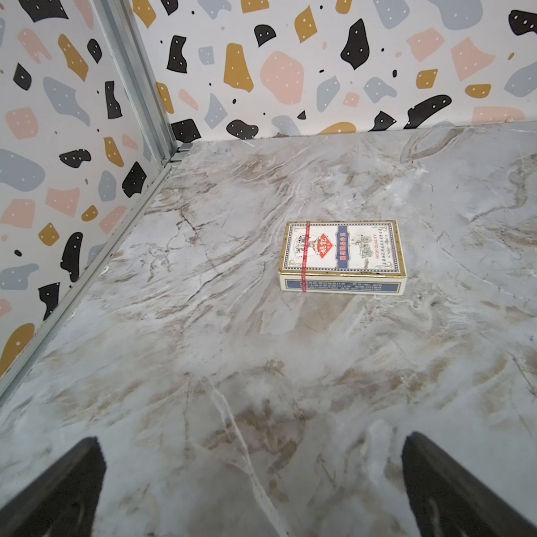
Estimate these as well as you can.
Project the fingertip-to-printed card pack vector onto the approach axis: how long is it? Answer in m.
about 0.145 m

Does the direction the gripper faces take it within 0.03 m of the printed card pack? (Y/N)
N

